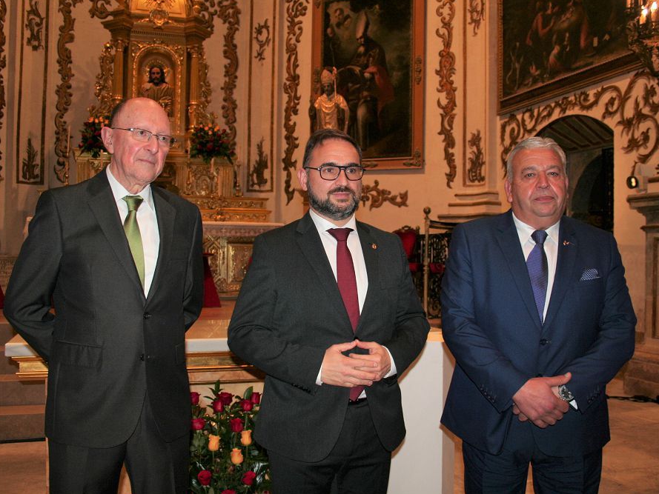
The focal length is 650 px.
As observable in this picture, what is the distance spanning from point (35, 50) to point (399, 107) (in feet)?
18.8

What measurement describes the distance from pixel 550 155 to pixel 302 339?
40.7 inches

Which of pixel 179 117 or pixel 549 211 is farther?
pixel 179 117

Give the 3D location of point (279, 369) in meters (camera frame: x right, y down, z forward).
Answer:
(-0.15, 0.36, 1.89)

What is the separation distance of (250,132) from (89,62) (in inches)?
112

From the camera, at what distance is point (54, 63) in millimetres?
10224

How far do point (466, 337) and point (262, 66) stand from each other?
10072mm

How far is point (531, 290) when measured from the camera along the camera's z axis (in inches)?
84.0

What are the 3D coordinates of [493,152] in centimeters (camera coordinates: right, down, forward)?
(236, -137, 933)

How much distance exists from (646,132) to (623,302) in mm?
4797

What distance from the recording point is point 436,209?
986 centimetres

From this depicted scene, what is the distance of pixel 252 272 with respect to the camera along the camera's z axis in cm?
202

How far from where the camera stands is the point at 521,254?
219cm

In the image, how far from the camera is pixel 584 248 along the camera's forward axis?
2.21 meters

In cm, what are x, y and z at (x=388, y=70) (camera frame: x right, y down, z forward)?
(94, -278, 1020)

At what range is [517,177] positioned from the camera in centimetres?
222

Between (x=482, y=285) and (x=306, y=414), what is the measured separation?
743 mm

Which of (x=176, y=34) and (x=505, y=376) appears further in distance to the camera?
(x=176, y=34)

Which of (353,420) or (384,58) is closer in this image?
(353,420)

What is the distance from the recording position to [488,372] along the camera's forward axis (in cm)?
204

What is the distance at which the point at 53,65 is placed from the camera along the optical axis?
10.2 meters
